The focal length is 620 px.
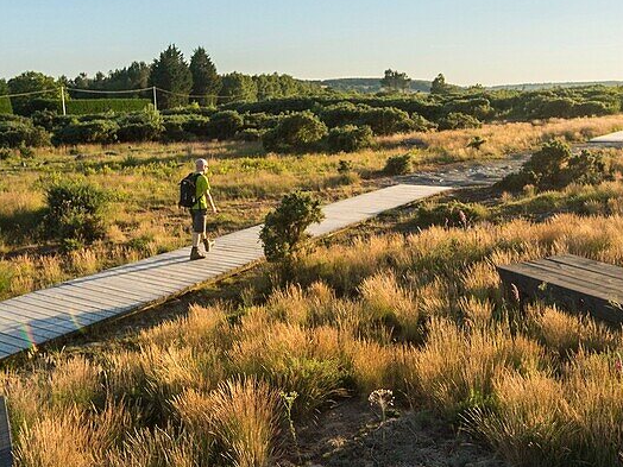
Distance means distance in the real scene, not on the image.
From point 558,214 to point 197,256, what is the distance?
6878mm

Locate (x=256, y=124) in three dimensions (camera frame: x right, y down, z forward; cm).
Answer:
(-342, -701, 3975)

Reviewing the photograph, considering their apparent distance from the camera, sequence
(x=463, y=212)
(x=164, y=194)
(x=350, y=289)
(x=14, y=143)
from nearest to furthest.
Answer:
(x=350, y=289)
(x=463, y=212)
(x=164, y=194)
(x=14, y=143)

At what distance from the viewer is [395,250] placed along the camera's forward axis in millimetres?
9349

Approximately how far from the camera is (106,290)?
910 centimetres

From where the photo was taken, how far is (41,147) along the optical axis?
114 ft

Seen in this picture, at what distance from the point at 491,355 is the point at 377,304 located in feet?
6.72

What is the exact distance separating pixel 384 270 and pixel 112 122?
110 feet

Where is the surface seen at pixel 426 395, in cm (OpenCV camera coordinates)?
(83, 116, 437)

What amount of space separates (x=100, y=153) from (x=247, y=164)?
33.4ft

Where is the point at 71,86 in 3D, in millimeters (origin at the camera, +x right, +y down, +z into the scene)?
(-29670, -18513, 79800)

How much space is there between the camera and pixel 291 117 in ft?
95.4

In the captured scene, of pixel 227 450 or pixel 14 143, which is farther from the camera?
pixel 14 143

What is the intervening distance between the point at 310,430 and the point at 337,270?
4.66 meters

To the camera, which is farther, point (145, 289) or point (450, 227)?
point (450, 227)

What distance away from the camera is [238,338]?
6043 mm

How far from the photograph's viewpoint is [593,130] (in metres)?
29.4

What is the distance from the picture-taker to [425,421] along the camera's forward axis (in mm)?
4118

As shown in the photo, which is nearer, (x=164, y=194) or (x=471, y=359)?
(x=471, y=359)

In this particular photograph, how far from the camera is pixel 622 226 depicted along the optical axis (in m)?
9.30

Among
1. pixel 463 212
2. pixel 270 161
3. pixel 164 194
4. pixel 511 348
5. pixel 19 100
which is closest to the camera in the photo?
pixel 511 348

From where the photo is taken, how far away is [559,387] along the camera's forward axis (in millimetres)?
3797

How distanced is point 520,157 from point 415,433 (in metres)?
21.1
